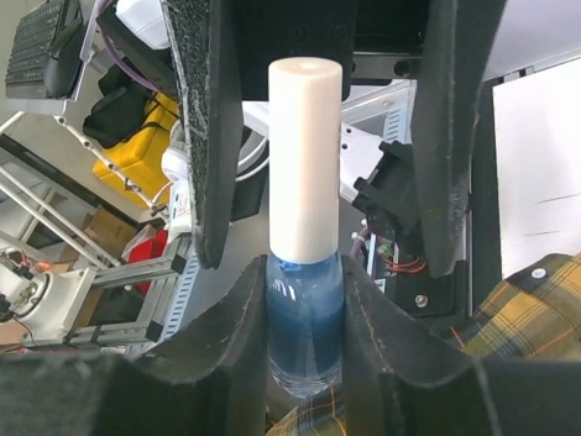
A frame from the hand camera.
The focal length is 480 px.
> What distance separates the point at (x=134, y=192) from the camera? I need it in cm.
265.8
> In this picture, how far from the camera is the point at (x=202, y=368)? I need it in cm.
7.1
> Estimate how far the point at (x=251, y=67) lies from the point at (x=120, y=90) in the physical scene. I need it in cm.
263.6
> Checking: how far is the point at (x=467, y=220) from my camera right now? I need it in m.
0.561
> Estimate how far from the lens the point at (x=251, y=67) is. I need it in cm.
16.1
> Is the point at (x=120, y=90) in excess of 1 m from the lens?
yes
